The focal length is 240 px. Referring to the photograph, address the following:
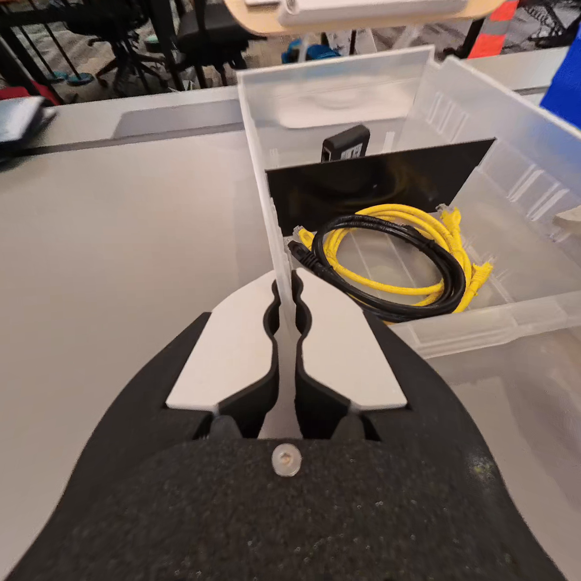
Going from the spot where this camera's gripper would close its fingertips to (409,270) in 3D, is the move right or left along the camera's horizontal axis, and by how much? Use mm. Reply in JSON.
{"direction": "right", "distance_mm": 113}

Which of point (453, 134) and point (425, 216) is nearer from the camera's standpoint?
point (425, 216)

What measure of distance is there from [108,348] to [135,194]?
211 millimetres

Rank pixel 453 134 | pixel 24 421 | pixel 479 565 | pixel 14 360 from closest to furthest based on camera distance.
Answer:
pixel 479 565, pixel 24 421, pixel 14 360, pixel 453 134

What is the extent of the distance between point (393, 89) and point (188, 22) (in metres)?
1.616

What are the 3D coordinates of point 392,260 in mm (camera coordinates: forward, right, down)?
(234, 98, -29)

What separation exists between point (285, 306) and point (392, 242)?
0.173 meters

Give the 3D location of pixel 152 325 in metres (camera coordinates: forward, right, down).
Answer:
(0.217, -0.123, 0.031)

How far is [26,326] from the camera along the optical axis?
0.222m

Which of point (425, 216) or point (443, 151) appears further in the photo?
point (425, 216)

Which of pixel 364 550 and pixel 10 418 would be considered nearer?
pixel 364 550

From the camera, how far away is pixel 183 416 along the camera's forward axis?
6.1cm

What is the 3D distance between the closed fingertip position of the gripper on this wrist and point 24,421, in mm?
226

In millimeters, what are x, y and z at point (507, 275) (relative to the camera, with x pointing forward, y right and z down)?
(210, 187, -13)

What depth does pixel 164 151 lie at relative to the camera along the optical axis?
1.216ft

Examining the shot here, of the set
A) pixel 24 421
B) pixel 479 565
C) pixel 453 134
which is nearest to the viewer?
pixel 479 565

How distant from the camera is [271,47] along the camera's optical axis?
2678mm

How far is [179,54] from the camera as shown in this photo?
131.1 centimetres

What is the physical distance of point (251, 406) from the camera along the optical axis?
0.069 meters

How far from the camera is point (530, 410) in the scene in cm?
16.9

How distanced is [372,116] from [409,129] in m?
0.049

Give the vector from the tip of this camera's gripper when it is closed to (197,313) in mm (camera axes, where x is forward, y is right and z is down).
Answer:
(79, -84, 30)

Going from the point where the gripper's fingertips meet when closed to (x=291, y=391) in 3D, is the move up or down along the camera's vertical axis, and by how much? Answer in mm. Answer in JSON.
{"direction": "down", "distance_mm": 86}

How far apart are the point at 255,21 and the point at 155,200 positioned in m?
0.234

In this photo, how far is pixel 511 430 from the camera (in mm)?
163

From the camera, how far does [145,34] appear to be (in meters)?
2.723

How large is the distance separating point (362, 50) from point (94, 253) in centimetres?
239.2
